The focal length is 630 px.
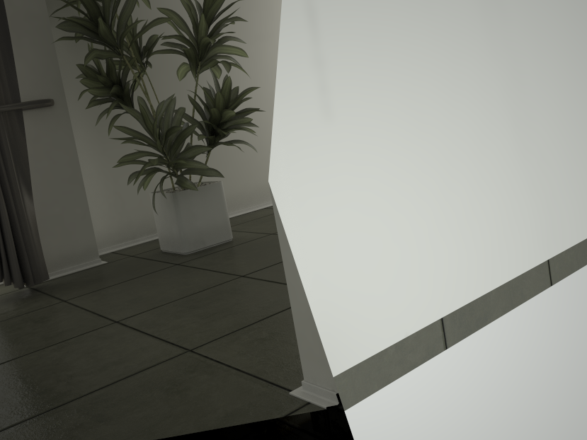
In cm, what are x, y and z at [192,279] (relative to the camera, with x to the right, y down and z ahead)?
(-46, 27, 294)

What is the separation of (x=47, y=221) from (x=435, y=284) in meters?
2.44

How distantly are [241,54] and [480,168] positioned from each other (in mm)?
2057

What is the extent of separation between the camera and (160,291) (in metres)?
2.82

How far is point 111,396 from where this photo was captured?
1778mm

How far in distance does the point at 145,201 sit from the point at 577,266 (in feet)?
9.07

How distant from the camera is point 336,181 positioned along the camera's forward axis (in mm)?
1617

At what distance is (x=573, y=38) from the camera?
7.68 ft

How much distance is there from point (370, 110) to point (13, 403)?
4.29ft

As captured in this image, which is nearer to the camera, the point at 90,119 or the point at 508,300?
the point at 508,300

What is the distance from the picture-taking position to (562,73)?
230cm

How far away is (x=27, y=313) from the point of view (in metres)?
2.87

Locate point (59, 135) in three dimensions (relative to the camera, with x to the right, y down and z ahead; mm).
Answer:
(-1310, -476, 3539)

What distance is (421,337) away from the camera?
6.02ft

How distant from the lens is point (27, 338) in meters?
2.48

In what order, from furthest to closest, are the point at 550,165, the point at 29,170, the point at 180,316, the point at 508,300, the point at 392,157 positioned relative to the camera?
1. the point at 29,170
2. the point at 180,316
3. the point at 550,165
4. the point at 508,300
5. the point at 392,157

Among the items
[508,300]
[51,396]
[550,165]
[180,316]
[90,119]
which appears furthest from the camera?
[90,119]

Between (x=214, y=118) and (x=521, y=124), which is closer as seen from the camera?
(x=521, y=124)

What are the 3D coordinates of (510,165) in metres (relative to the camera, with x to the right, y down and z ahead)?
(0.74, -0.18, 2.10)

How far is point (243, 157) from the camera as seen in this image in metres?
4.63

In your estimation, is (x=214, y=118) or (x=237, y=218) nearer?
(x=214, y=118)

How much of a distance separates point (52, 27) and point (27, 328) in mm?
2012

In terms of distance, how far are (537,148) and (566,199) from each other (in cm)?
27
